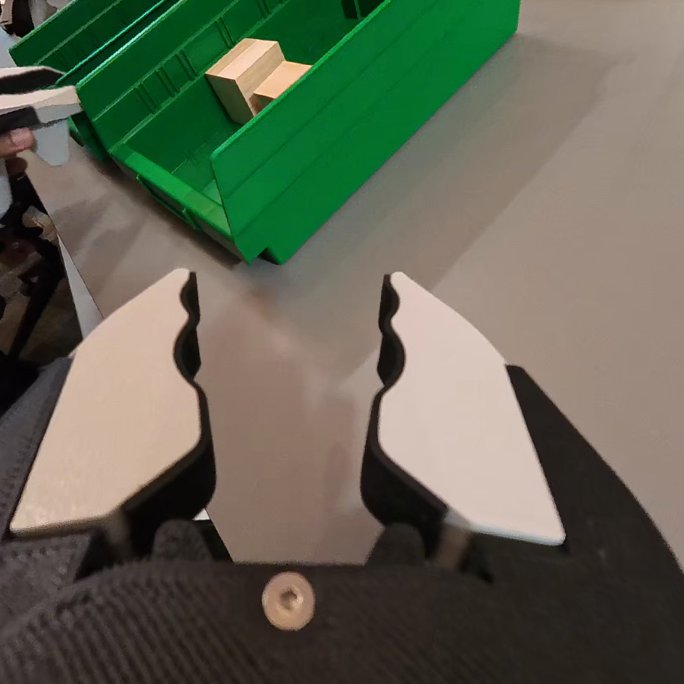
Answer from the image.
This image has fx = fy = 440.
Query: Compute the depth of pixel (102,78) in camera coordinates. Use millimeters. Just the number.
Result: 308
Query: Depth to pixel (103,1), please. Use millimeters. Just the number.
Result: 455
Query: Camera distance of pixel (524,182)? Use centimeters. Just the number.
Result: 26.8
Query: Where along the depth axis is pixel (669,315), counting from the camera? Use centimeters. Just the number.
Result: 21.2
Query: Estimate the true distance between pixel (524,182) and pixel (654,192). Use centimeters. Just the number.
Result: 6.2
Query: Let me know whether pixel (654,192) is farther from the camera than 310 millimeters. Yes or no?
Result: No
